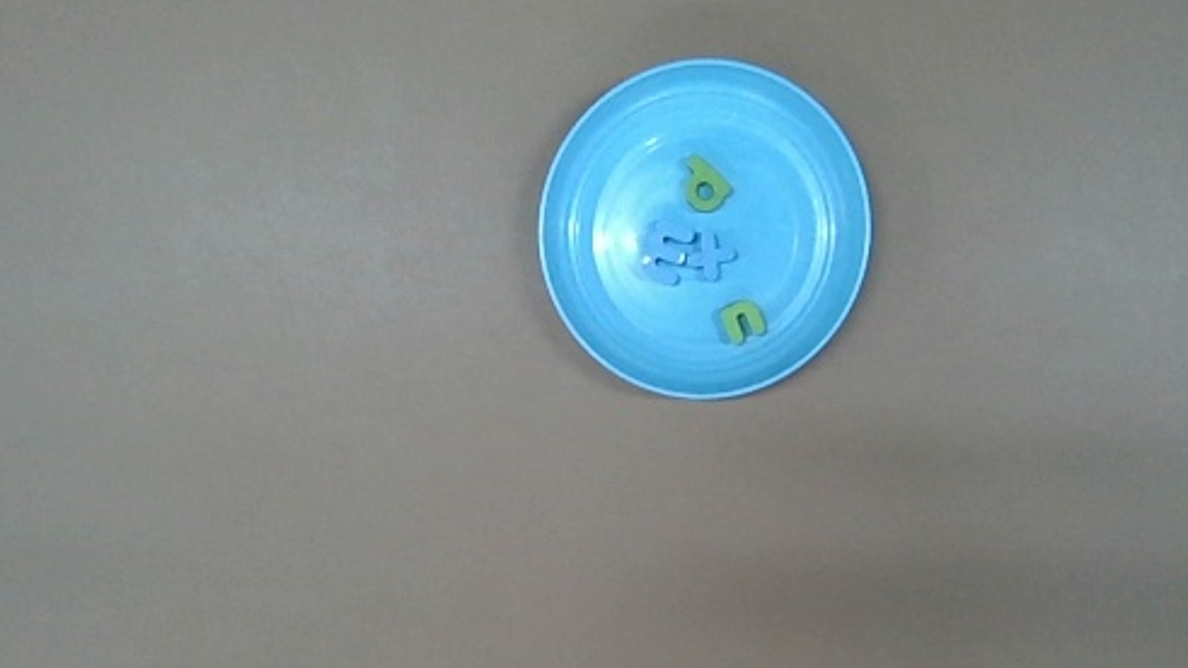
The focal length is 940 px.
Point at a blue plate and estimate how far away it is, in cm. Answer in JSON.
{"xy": [705, 199], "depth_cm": 57.6}
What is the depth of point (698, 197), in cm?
57.6
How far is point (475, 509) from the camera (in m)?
0.620
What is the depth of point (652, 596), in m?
0.626
